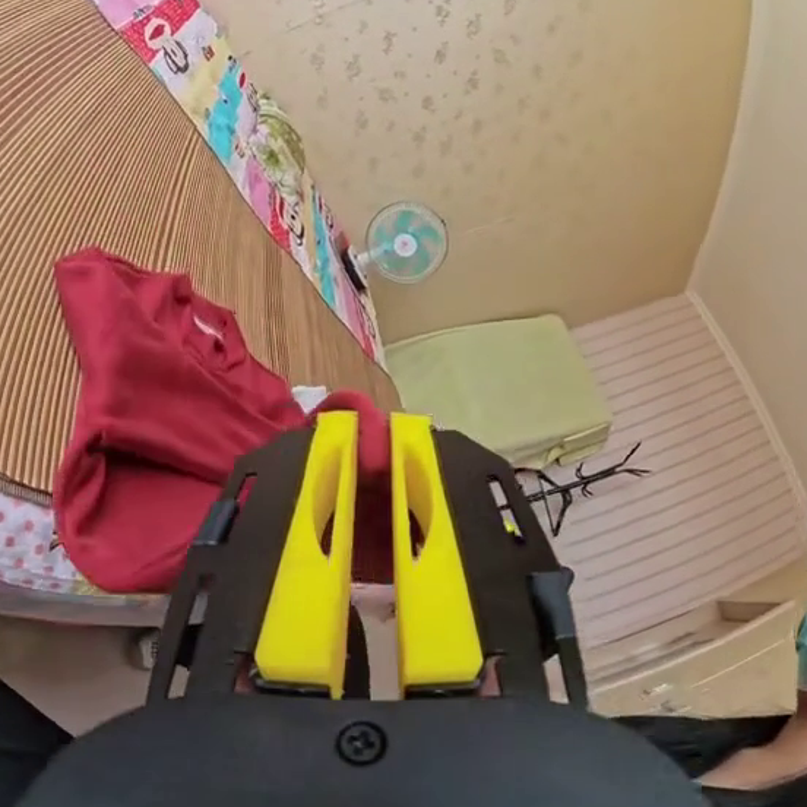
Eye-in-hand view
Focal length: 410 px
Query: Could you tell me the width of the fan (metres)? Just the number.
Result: 0.37
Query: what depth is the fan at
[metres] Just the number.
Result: 1.78
